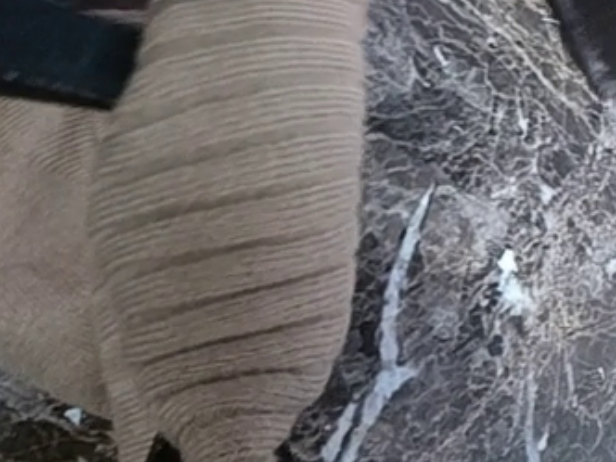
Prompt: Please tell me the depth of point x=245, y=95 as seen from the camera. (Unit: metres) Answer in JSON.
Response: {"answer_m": 0.084}

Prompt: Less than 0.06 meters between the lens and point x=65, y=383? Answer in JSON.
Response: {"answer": false}

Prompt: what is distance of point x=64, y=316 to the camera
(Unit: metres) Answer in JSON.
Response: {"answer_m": 0.111}

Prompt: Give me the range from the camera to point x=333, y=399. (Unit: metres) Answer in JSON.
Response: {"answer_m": 0.145}

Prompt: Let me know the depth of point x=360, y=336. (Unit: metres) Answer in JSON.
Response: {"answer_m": 0.149}

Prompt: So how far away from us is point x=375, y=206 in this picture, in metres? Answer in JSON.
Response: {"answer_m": 0.152}

